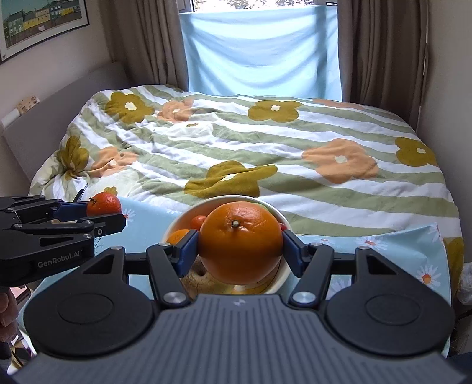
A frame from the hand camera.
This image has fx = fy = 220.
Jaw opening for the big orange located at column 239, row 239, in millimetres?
Approximately 49 millimetres.
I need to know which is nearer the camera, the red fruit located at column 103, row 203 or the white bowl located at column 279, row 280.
The red fruit.
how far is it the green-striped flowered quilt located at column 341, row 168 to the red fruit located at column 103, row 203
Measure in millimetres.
Approximately 708 millimetres.
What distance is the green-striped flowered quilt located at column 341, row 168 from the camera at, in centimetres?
Approximately 69.5 centimetres.
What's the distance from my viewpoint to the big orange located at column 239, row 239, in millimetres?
Approximately 117 millimetres.
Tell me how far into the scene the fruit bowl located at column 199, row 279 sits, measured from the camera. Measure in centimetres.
Approximately 23.9 centimetres.
